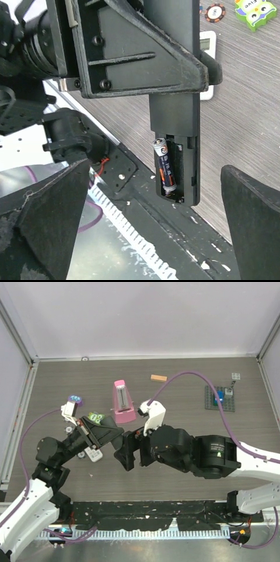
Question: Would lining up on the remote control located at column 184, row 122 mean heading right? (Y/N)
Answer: Y

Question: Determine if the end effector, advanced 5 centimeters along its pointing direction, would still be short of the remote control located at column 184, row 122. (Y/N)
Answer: N

